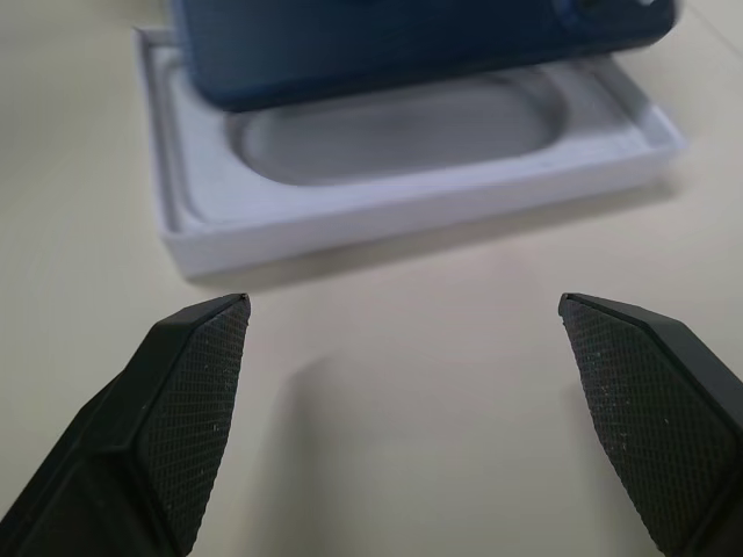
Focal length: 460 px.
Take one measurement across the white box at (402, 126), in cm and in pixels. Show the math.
Physical size ~ 18.7 cm
Opposite edges: (153, 155), (647, 98)
Size in the image = sqrt((647 - 153)**2 + (155 - 98)**2) = 497 px
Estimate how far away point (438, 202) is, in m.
0.15
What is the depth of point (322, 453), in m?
0.11
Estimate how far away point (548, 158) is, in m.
0.17
